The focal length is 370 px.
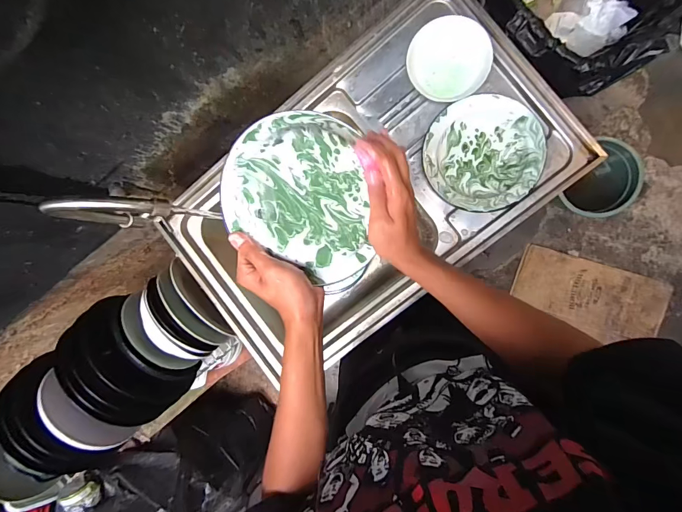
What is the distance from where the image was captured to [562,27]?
101.9 centimetres

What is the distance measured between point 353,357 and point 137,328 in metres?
0.440

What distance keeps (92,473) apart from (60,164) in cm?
103.7

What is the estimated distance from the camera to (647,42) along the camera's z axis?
790mm

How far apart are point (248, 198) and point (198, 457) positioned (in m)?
1.080

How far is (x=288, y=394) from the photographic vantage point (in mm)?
423

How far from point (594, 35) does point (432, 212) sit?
30.14 inches

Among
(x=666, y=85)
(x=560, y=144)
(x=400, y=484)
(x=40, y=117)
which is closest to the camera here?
(x=400, y=484)

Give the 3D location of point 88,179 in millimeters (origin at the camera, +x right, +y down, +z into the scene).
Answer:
(-436, -132, 642)

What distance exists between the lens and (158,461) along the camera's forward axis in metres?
1.137

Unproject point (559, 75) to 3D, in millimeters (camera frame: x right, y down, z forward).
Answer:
(515, -424, 875)

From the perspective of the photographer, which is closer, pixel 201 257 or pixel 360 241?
pixel 360 241

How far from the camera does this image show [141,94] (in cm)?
57.0

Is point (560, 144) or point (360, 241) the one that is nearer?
point (360, 241)

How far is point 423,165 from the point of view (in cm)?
71.2

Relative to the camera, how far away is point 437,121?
2.304ft

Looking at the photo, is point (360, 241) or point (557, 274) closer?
point (360, 241)

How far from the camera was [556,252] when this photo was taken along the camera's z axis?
1390 mm

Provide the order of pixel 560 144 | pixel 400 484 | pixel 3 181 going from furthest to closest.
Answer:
pixel 560 144, pixel 3 181, pixel 400 484

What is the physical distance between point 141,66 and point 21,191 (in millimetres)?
275

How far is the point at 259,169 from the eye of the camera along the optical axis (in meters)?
0.413

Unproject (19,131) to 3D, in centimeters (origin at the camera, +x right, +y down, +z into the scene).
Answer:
(-41.9, -16.1, 48.3)

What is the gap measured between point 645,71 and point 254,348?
1.600 metres
